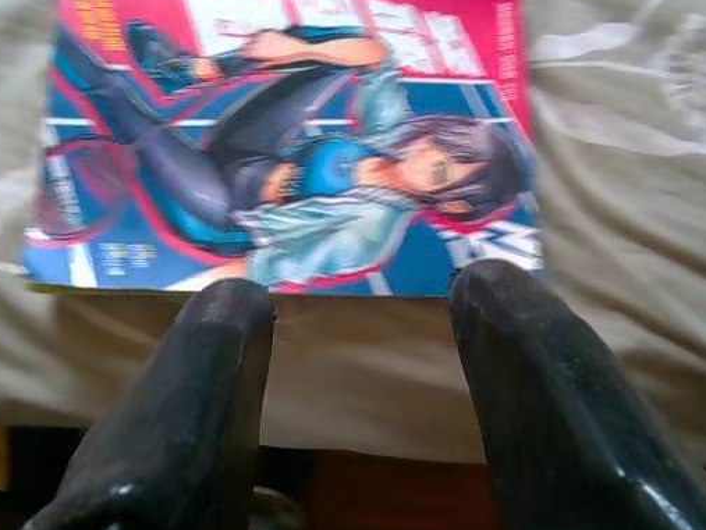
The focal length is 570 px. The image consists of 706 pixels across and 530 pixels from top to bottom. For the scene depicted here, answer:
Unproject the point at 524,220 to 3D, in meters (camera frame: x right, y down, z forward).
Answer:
(0.073, -0.019, 0.238)

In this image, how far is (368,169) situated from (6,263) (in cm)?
16.3

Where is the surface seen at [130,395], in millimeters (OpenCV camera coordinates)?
(-25, 15, 61)

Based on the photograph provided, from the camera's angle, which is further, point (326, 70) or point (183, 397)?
point (326, 70)

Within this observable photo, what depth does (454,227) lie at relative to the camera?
236 millimetres

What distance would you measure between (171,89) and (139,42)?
2.7cm

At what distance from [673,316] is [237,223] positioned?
0.192m

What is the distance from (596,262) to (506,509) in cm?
19.1

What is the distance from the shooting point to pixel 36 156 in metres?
0.244

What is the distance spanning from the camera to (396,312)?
239mm

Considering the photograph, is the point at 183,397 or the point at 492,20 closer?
the point at 183,397

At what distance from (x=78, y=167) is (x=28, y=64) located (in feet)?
0.198

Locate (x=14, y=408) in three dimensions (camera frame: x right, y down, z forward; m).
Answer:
(-0.156, 0.066, 0.253)

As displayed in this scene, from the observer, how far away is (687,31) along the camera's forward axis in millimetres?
248

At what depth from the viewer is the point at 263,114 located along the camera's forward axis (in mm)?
238

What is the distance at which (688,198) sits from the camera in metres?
0.242

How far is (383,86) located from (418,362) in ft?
0.396

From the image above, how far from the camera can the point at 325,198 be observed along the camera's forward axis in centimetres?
23.4

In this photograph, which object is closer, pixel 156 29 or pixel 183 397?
pixel 183 397

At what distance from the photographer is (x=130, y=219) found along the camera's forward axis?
9.03 inches

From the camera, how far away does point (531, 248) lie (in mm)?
237
